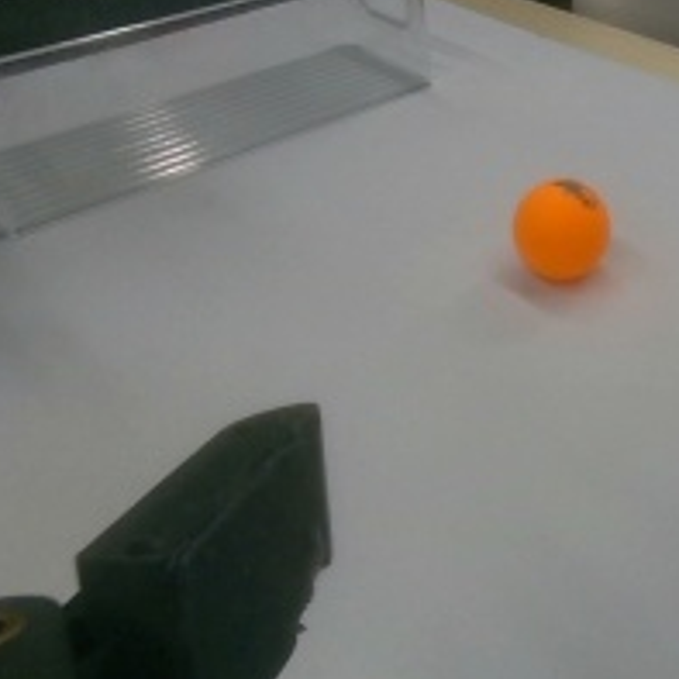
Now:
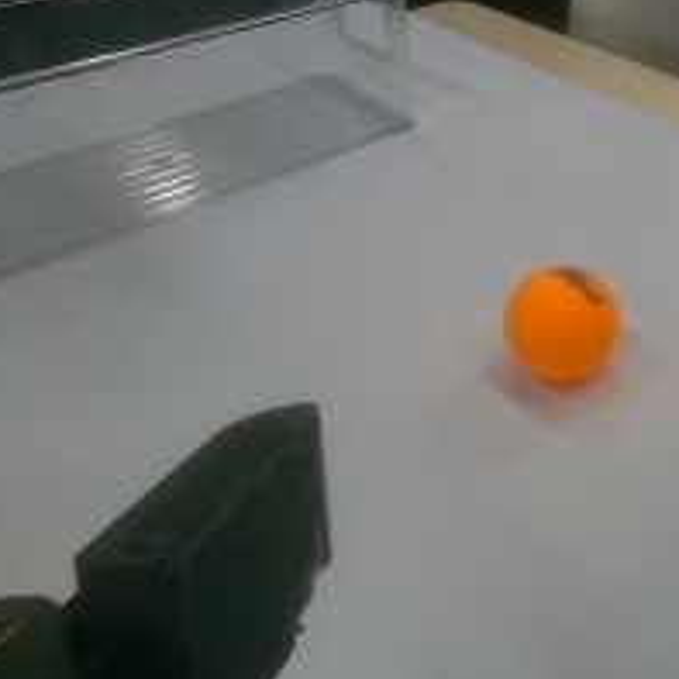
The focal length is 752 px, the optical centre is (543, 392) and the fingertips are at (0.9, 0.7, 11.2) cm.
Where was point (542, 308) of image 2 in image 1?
[543, 214]
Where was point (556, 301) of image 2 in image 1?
[556, 207]
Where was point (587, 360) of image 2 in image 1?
[583, 259]
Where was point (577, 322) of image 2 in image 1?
[573, 225]
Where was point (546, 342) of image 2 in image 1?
[547, 244]
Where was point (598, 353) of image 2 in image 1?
[592, 253]
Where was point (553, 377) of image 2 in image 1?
[553, 275]
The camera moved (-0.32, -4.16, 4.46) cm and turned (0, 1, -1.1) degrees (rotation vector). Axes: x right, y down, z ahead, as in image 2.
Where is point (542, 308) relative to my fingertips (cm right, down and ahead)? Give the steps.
Same point in image 1: (543, 214)
Lens distortion: small
Corrected for the turn = (543, 214) rotated by (0, -1, 1.1) degrees = (533, 214)
Disparity in y = 214 − 308 = -94 px
Pixels from centre = 214 − 392 = -178 px
Depth = (focal length × move down − pixels from centre × move ahead) ÷ disparity = (752 × (-4.16) − (-178) × 4.46) ÷ (-94) = (-3128.32 − (-793.88)) ÷ (-94) = -2334.44 ÷ (-94) = 24.8 cm
Right of the camera = (x − centre x) × depth ÷ focal length = (542 − 543) × 24.8 ÷ 752 = 0.0 cm
Down from the camera = (y − centre y) × depth ÷ focal length = (308 − 392) × 24.8 ÷ 752 = -2.8 cm
Offset = (right, down, depth) − fingertips = (0.0, -2.8, 24.8) − (0.9, 0.7, 11.2) = (-0.9, -3.5, 13.6) cm
Between the fingers? no
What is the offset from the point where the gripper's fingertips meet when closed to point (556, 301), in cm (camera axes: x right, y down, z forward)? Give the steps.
Same point in image 1: (556, 207)
Lens distortion: small
Corrected for the turn = (556, 207) rotated by (0, -1, 1.1) degrees = (546, 207)
Disparity in y = 207 − 301 = -94 px
Pixels from centre = 207 − 392 = -185 px
Depth = (focal length × move down − pixels from centre × move ahead) ÷ disparity = (752 × (-4.16) − (-185) × 4.46) ÷ (-94) = (-3128.32 − (-825.1)) ÷ (-94) = -2303.22 ÷ (-94) = 24.5 cm
Right of the camera = (x − centre x) × depth ÷ focal length = (556 − 543) × 24.5 ÷ 752 = 0.4 cm
Down from the camera = (y − centre y) × depth ÷ focal length = (301 − 392) × 24.5 ÷ 752 = -3.0 cm
Offset = (right, down, depth) − fingertips = (0.4, -3.0, 24.5) − (0.9, 0.7, 11.2) = (-0.5, -3.7, 13.3) cm
Between the fingers? no
